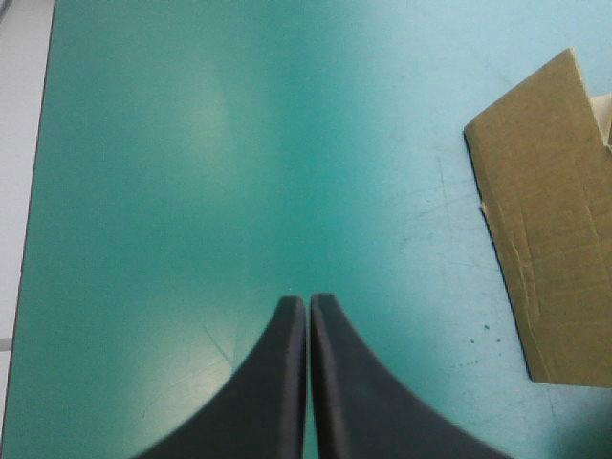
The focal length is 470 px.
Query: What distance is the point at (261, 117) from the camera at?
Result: roughly 15.7 inches
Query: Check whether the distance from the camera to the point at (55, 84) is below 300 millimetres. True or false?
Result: false
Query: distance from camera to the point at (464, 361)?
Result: roughly 12.6 inches
